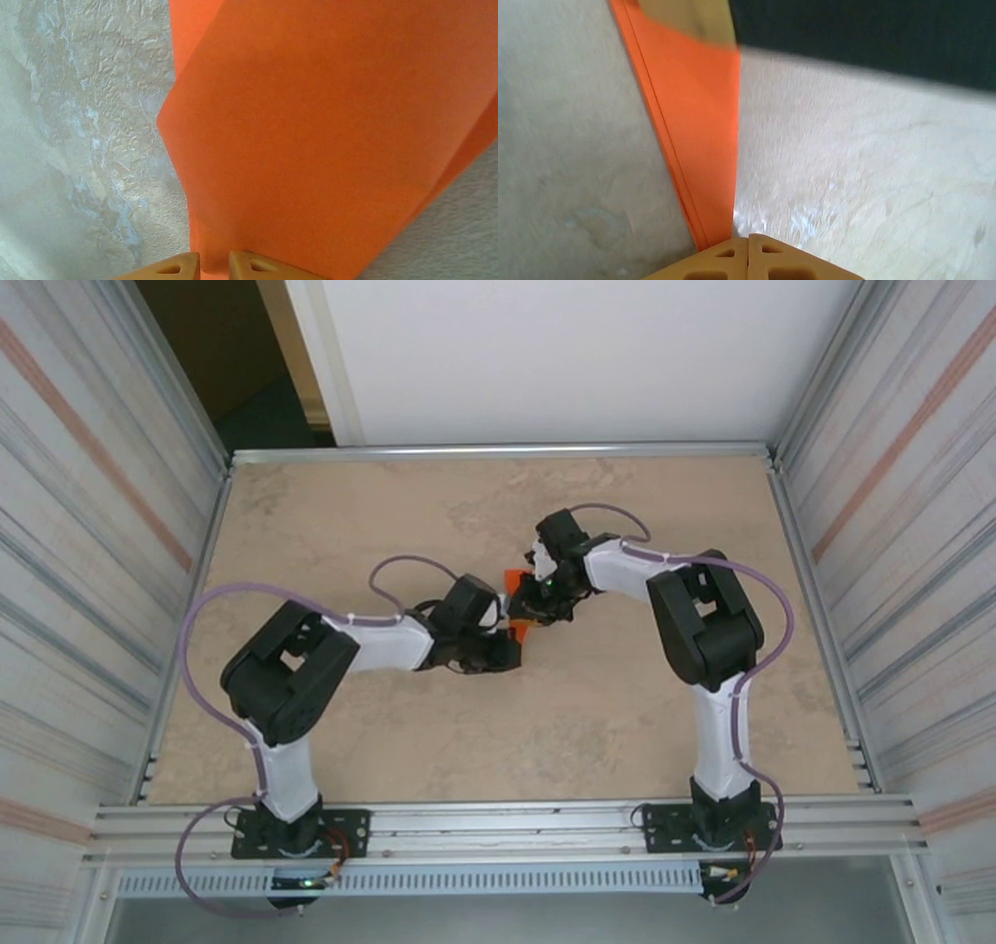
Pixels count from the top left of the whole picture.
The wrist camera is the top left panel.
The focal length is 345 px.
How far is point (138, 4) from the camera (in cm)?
8.2
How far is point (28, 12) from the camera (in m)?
0.11
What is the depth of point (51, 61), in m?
0.11
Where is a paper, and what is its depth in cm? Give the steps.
Pixel: (314, 109)
Edges: (164, 143), (490, 143)
Size in pixels = 490 − 164 = 326 px
True size ≈ 6.9 cm
Distance = focal length × true size ÷ size in pixels = 345 × 6.9 ÷ 326 = 7.3 cm
